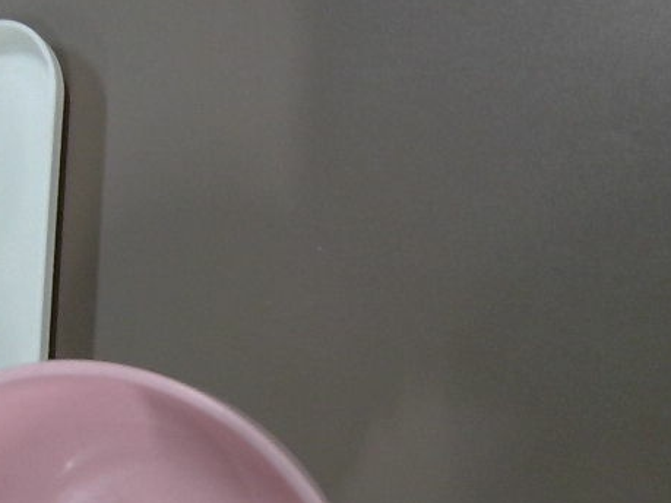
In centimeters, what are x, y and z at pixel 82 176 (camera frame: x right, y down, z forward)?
(-11.4, -3.4, 30.3)

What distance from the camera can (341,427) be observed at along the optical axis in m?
0.257

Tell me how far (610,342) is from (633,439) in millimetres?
33

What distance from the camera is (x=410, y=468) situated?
248 mm

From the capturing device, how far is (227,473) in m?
0.183

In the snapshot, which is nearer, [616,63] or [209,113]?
[616,63]

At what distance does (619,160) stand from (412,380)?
0.106 m

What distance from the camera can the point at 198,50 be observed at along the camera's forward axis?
292 millimetres

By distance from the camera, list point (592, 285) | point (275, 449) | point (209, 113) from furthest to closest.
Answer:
point (209, 113) > point (592, 285) > point (275, 449)

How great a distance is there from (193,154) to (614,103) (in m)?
0.164

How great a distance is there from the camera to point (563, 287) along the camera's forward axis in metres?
0.239

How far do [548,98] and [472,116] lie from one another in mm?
27

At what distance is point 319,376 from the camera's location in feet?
0.859

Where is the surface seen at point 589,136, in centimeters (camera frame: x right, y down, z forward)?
(8.9, -4.0, 24.1)

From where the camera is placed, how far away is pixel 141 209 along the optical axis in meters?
0.293

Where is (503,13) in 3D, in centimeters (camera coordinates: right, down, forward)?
(6.1, -8.7, 25.4)

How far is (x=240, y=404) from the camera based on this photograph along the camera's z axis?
0.887 ft

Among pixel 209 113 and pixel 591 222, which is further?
pixel 209 113

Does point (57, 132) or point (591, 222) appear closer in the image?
point (591, 222)

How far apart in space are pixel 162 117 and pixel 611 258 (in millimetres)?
189

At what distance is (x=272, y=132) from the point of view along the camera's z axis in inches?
10.93

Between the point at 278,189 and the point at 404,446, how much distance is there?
11.2 centimetres

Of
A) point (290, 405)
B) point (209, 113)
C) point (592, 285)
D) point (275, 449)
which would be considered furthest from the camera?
point (209, 113)
